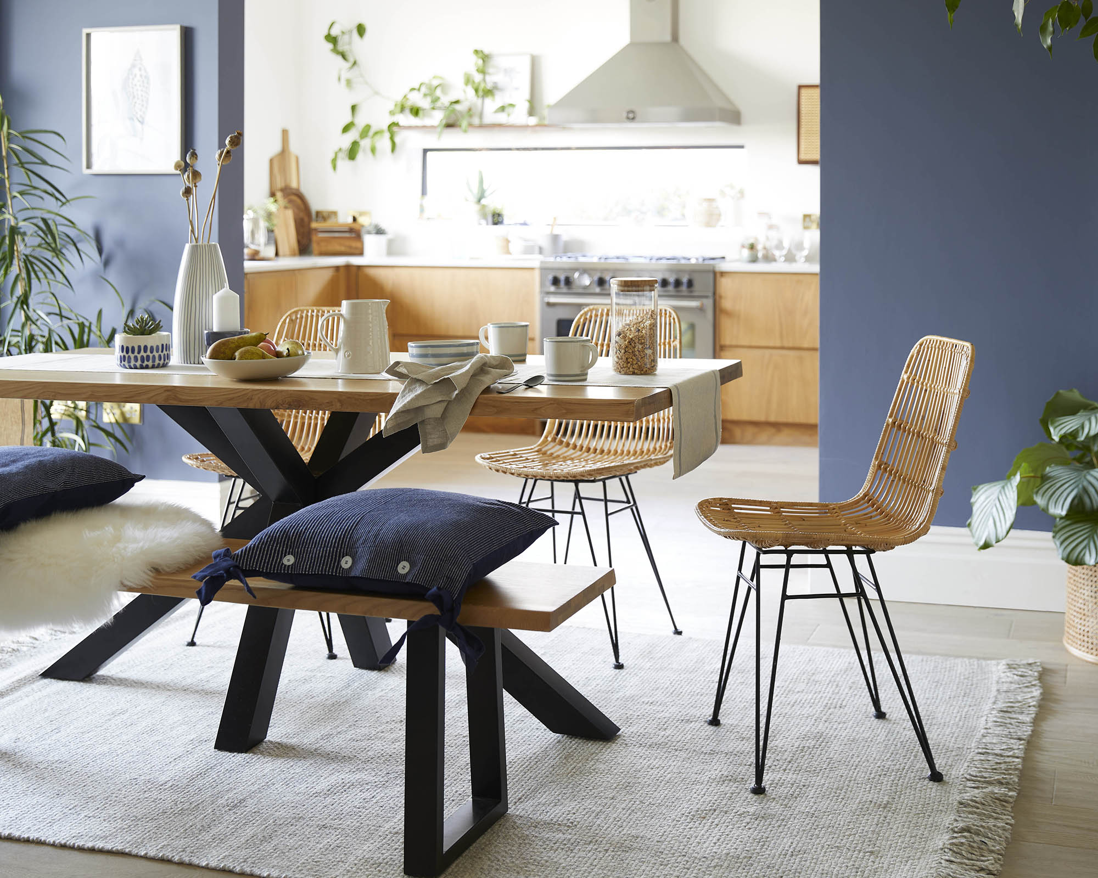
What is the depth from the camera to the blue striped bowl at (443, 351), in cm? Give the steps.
Opposite edges: (407, 354), (479, 351)
Real span parallel to the image plane ≈ 14.0 cm
Apparent span = √((479 - 407)² + (354 - 351)²) = 72 px
Focal length ≈ 1190 px
Depth = focal length · real span / apparent span = 1190 · 14.0 / 72 = 231.4 cm
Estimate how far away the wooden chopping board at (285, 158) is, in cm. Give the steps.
Opposite edges: (282, 129), (284, 187)
Real span parallel to the image plane ≈ 33.0 cm
Apparent span = √((284 - 282)² + (187 - 129)²) = 58 px
Depth = focal length · real span / apparent span = 1190 · 33.0 / 58 = 677.1 cm
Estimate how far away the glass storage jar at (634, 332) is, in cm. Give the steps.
Opposite edges: (634, 277), (634, 374)
Real span parallel to the image plane ≈ 19.4 cm
Apparent span = 374 - 277 = 97 px
Depth = focal length · real span / apparent span = 1190 · 19.4 / 97 = 238.0 cm
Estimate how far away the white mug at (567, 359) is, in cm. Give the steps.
Opposite edges: (544, 355), (598, 355)
Real span parallel to the image plane ≈ 10.4 cm
Apparent span = 598 - 544 = 54 px
Depth = focal length · real span / apparent span = 1190 · 10.4 / 54 = 229.2 cm
